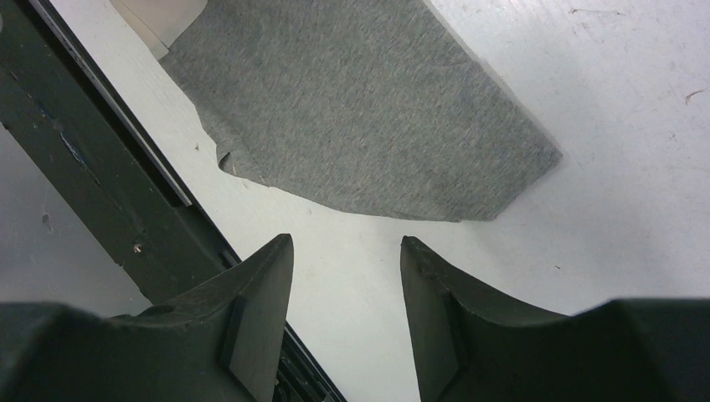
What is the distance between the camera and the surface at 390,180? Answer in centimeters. 23.7 centimeters
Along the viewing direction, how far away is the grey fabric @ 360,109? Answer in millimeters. 226 millimeters
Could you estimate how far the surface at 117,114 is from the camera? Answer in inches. 12.5 inches
